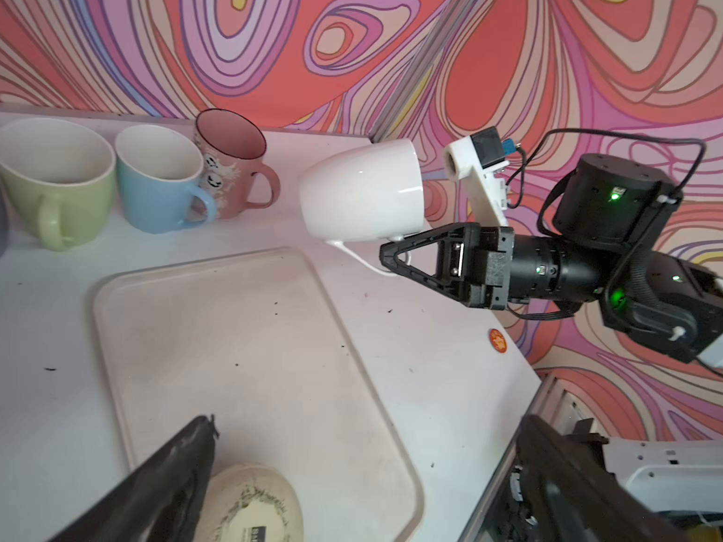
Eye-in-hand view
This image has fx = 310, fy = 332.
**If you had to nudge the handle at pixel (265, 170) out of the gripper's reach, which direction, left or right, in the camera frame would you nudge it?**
left

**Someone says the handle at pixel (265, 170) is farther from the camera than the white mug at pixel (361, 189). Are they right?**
yes

